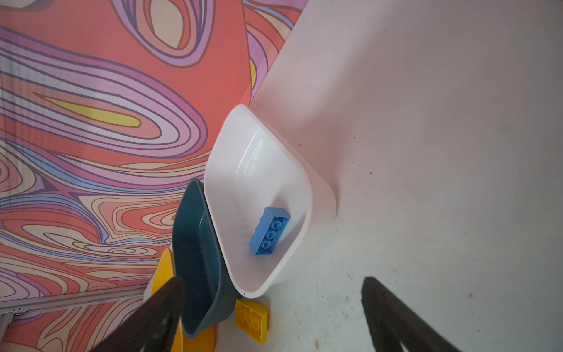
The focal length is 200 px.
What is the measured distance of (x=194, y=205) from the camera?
18.07 inches

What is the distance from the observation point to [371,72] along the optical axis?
222 mm

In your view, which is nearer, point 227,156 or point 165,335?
point 165,335

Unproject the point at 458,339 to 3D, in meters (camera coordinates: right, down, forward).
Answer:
(0.133, 0.108, 0.139)

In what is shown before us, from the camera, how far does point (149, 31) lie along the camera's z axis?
0.322m

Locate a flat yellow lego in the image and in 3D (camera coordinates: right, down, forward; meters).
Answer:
(251, 318), at (-0.025, 0.183, 0.269)

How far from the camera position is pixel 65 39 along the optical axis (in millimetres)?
298

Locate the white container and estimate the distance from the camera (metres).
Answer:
[232, 170], 0.389 metres

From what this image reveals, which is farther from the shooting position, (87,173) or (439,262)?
(87,173)

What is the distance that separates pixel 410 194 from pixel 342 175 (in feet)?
0.221

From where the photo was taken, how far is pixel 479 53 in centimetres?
15.6

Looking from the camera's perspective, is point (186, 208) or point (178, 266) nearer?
point (178, 266)

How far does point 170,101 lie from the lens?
0.404 meters

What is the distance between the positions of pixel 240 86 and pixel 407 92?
1.069 ft

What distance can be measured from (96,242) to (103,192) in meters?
0.214

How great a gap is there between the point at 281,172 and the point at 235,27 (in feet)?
0.858

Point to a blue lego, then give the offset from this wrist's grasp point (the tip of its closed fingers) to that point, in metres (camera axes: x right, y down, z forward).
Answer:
[270, 232], offset (0.001, 0.021, 0.170)

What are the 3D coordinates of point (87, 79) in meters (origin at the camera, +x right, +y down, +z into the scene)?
(-0.313, -0.155, 0.338)

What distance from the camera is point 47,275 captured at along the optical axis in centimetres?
62.0

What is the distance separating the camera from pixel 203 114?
1.450ft
